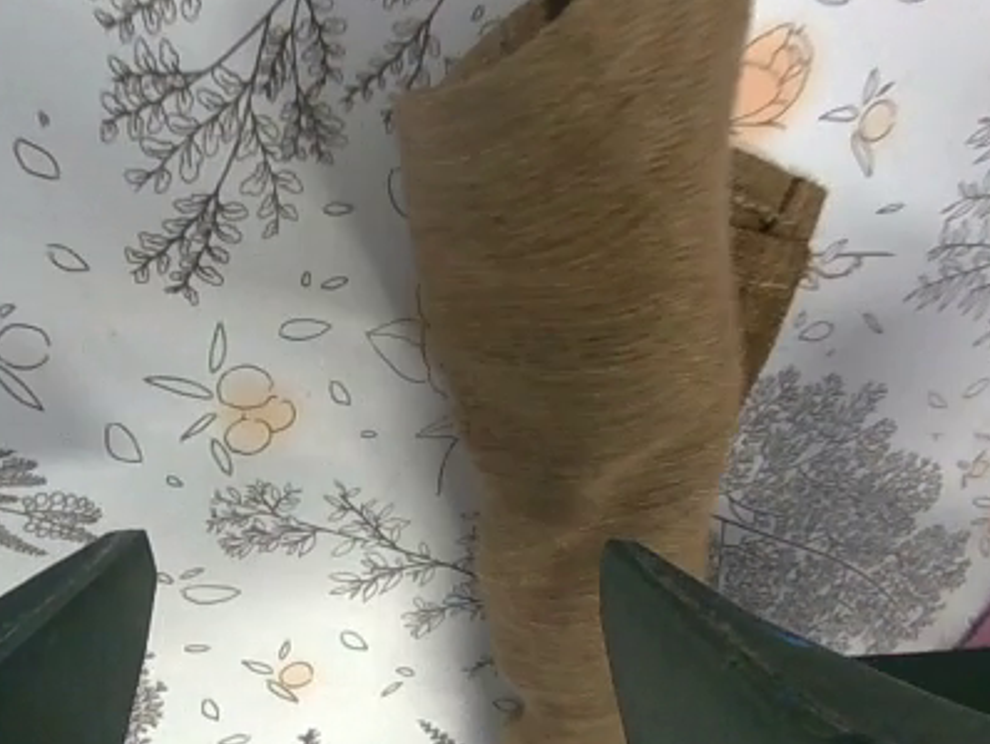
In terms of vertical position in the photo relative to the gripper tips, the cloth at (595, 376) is further up.
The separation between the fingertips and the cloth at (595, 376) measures 0.04 m.
